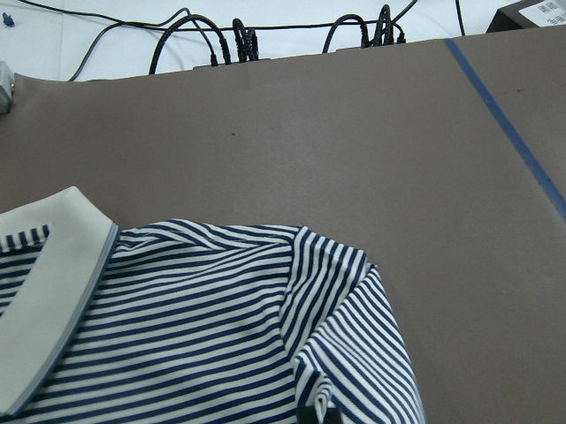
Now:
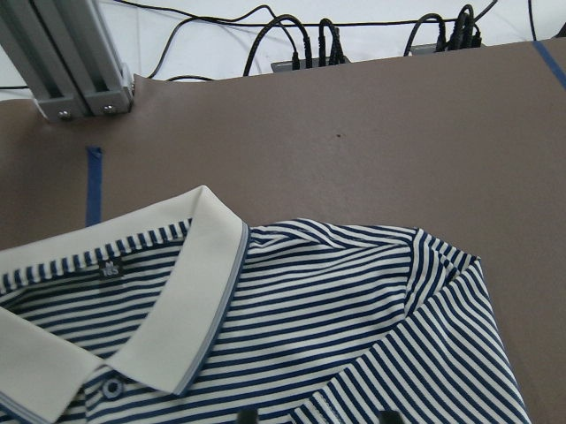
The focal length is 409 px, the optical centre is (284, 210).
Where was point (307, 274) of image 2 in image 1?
[178, 278]
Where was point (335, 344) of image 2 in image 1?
[201, 353]
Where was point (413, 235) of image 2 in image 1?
[295, 233]
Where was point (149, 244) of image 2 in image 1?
[6, 250]
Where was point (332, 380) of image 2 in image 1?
[194, 392]
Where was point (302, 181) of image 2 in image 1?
[187, 180]
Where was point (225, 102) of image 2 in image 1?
[116, 100]
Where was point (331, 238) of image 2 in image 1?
[210, 239]
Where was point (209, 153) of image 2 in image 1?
[90, 153]
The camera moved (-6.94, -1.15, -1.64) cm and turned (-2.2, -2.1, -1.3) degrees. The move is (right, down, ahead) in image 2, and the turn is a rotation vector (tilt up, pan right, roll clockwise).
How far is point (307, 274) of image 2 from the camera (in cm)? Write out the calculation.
Same point in image 1: (178, 278)
Lens distortion: small
Without the rotation = (178, 278) rotated by (2.2, 2.1, 1.3) degrees = (193, 259)
Shift in x = 193 − 307 = -114 px
Pixels from centre = 193 − 284 = -91 px
Depth = (focal length × move right − pixels from centre × move ahead) / shift = (409 × (-6.94) − (-91) × (-1.64)) / (-114) = (-2838.46 − 149.24) / (-114) = -2987.7 / (-114) = 26.2 cm
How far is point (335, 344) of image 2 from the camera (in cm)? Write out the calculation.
Same point in image 1: (201, 353)
Lens distortion: small
Without the rotation = (201, 353) rotated by (2.2, 2.1, 1.3) degrees = (214, 333)
Shift in x = 214 − 335 = -121 px
Pixels from centre = 214 − 284 = -70 px
Depth = (focal length × move right − pixels from centre × move ahead) / shift = (409 × (-6.94) − (-70) × (-1.64)) / (-121) = (-2838.46 − 114.8) / (-121) = -2953.26 / (-121) = 24.4 cm
